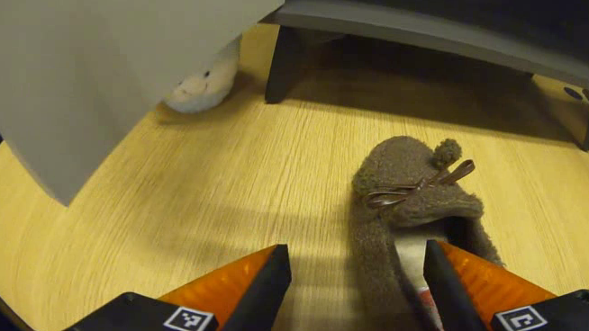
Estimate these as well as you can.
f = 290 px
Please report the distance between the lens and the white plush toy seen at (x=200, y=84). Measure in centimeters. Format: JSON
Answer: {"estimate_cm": 28.1}
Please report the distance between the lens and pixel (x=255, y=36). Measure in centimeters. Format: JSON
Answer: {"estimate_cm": 47.3}
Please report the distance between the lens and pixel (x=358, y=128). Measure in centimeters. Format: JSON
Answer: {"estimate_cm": 30.7}
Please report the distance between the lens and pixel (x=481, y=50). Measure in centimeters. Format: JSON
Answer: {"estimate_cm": 21.4}
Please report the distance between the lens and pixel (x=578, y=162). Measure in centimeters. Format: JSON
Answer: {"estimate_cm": 25.6}
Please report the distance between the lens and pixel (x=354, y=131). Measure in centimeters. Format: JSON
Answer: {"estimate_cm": 30.4}
